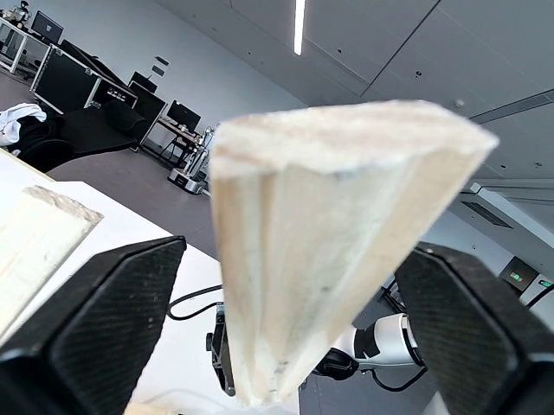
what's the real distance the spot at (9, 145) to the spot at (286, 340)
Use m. Around 1.689 m.
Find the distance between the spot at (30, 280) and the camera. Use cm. The depth is 13.7 cm.
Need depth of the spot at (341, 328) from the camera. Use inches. 4.0 in, roughly.
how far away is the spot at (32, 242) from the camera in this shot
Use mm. Roughly 134 mm.
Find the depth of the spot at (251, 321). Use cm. The depth is 9.8 cm.
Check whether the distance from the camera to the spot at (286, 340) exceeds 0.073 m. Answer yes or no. yes
